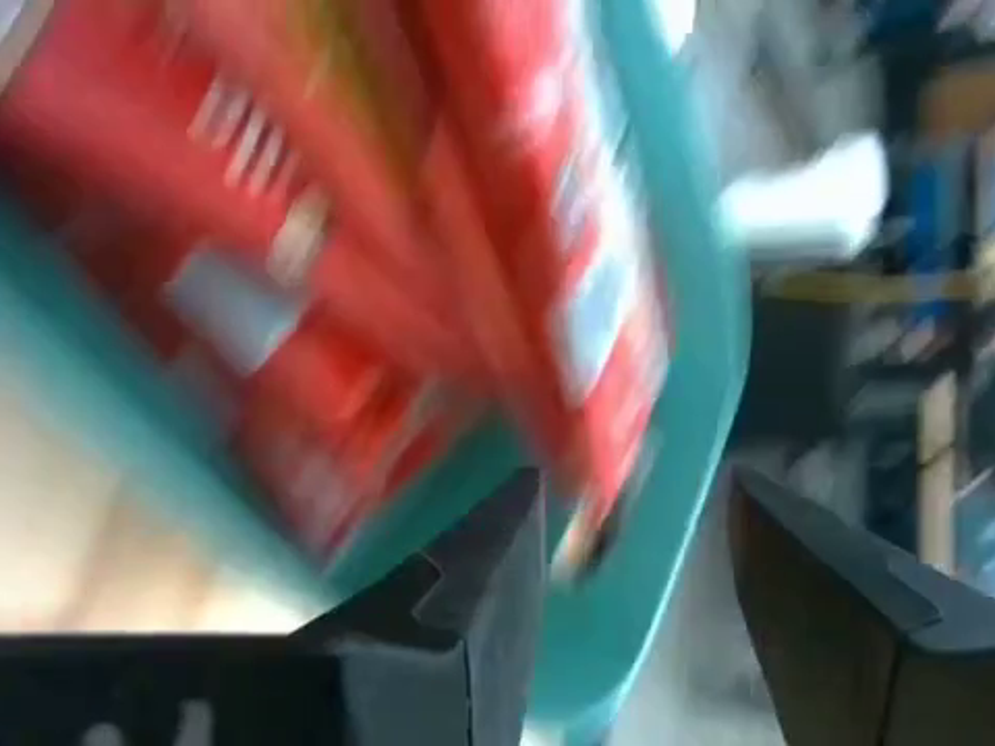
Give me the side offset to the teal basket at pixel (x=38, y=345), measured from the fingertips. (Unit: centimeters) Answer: 13.3 centimeters to the left
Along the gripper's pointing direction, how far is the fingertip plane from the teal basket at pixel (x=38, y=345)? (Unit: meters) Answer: ~0.047 meters
